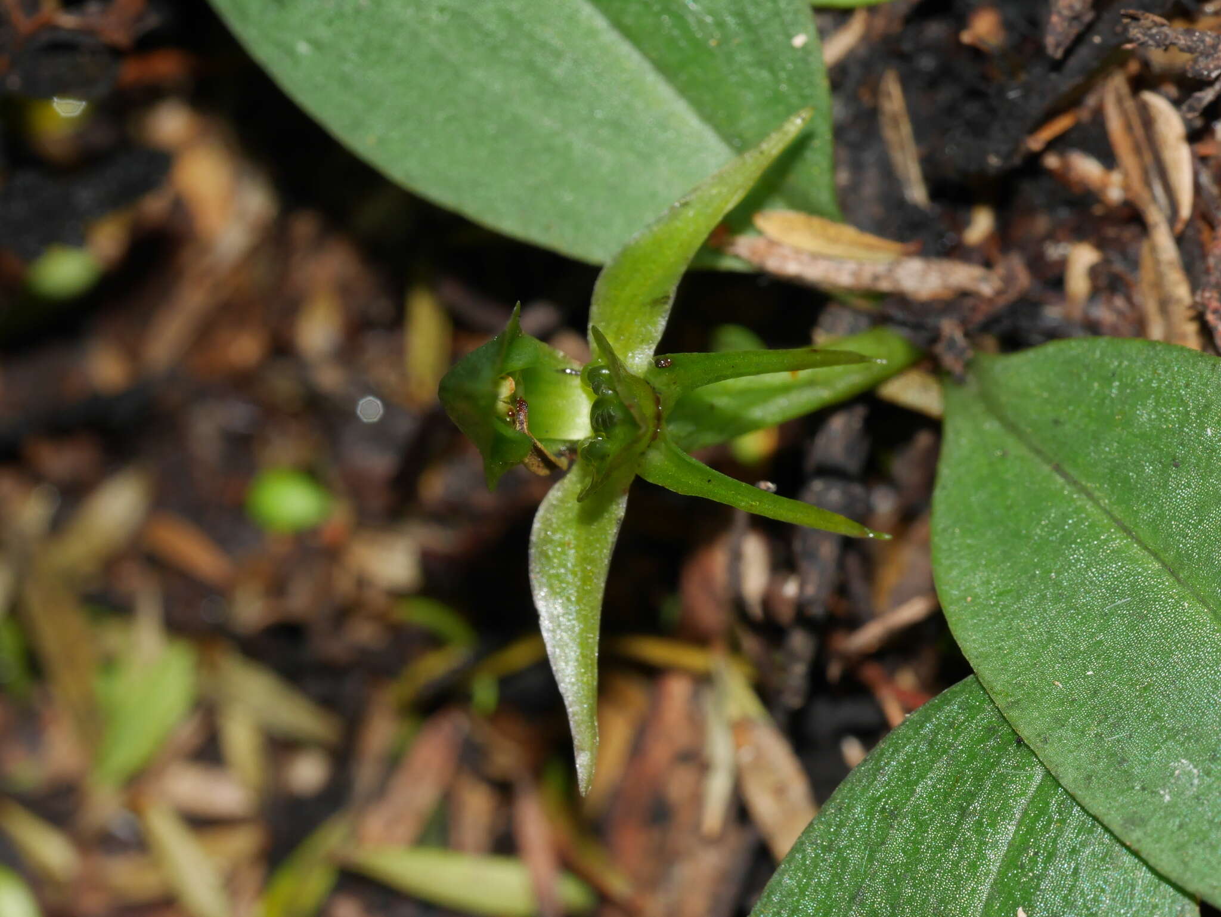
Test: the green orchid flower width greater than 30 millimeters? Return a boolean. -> False
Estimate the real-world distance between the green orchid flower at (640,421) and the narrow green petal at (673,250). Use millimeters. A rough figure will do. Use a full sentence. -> Measured point to point, the green orchid flower at (640,421) and the narrow green petal at (673,250) are 7 millimeters apart.
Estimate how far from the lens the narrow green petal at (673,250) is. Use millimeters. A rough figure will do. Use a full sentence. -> From the viewpoint of this photo, the narrow green petal at (673,250) is 60 millimeters away.
